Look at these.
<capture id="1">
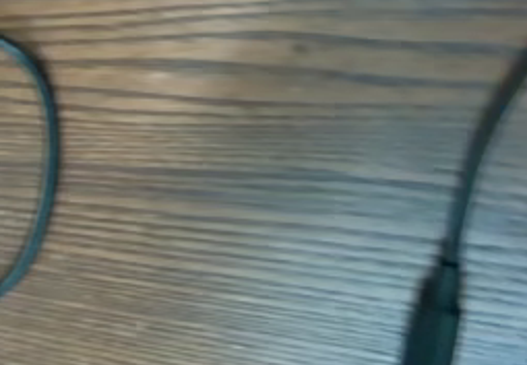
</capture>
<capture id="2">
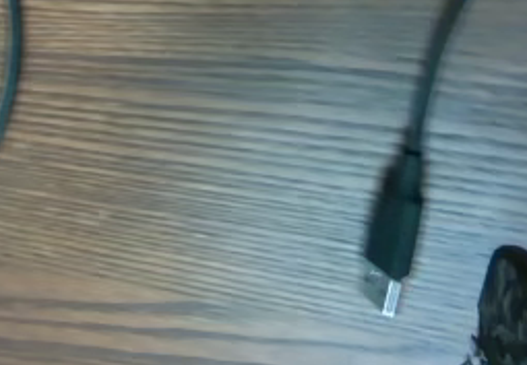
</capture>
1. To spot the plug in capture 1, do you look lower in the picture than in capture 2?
yes
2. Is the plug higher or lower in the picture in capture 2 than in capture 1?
higher
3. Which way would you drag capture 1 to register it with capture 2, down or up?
up
